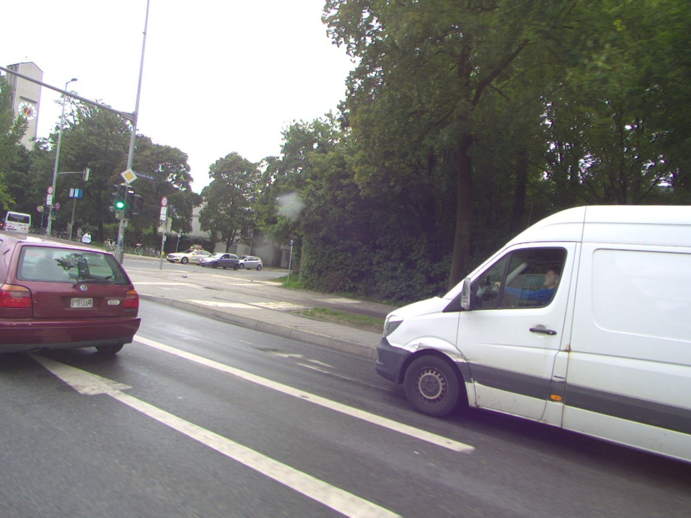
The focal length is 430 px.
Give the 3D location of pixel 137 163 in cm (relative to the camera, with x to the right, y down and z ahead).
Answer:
(-2181, -963, 4554)

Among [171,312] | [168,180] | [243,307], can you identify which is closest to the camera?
[171,312]

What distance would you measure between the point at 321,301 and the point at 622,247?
12.9 m

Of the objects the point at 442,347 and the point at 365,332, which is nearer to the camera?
the point at 442,347

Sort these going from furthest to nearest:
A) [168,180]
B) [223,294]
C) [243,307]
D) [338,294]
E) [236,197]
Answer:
[236,197] > [168,180] > [338,294] > [223,294] > [243,307]

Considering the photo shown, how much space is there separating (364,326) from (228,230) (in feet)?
135

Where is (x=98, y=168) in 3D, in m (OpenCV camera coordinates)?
(-27.59, -9.71, 48.53)

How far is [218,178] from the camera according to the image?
53418 mm

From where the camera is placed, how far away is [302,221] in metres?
19.5

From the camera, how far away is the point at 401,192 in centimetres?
1641

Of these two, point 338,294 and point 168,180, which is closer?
point 338,294

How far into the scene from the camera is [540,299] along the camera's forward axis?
4661mm

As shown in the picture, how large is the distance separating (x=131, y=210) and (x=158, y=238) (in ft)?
142

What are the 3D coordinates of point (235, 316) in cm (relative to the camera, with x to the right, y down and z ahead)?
(-258, 129, 1001)

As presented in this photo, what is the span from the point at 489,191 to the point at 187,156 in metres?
43.0

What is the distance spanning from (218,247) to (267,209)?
30.7 metres

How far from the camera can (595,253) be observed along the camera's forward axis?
14.0 ft

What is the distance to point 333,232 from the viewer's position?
62.5 feet

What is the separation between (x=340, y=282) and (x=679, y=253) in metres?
15.6

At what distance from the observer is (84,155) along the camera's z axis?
49770mm

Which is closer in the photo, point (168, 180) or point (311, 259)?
point (311, 259)

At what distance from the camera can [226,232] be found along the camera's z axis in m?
50.5

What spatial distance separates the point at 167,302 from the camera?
1138 centimetres
